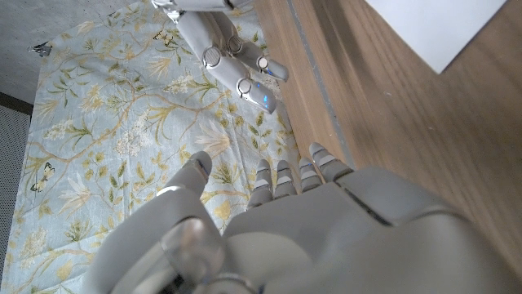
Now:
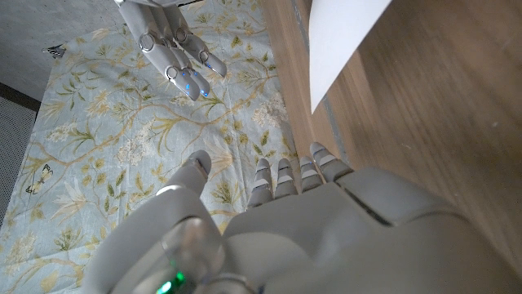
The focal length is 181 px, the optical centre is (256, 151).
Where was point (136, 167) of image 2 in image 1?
[136, 157]
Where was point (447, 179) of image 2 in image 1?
[421, 116]
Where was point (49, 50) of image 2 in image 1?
[35, 48]
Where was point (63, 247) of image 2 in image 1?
[74, 238]
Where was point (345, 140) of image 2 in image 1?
[334, 105]
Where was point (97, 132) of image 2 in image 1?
[94, 127]
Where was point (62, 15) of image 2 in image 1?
[43, 10]
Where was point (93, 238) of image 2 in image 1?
[101, 227]
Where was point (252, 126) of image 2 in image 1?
[247, 108]
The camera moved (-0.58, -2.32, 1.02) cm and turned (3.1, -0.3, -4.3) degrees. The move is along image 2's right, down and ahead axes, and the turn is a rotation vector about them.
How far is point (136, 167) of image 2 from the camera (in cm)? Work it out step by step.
Match in image 1: (136, 157)
Lens distortion: small
Without the rotation = (136, 157) rotated by (-3.1, 0.3, 4.3) degrees = (137, 158)
Shift in y = 158 - 167 = -9 px, too small to triangulate
Depth by eye ≈ 53.1 cm
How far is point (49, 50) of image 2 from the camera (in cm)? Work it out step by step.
Match in image 1: (35, 48)
Lens distortion: small, but non-square pixels can throw off triangulation
Depth by eye ≈ 78.6 cm
